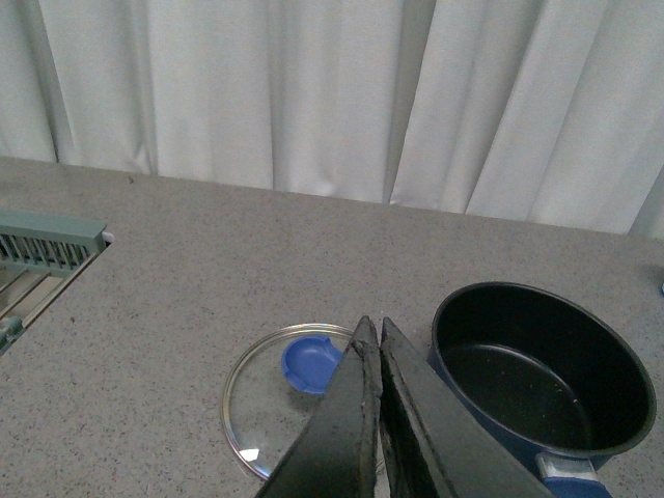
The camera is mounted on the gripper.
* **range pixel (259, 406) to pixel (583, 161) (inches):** 22.4
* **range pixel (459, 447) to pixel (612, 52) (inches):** 25.4
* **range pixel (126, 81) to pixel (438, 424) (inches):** 28.4
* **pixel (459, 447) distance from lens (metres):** 0.062
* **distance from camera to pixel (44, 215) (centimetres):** 58.4
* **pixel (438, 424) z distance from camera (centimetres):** 6.6
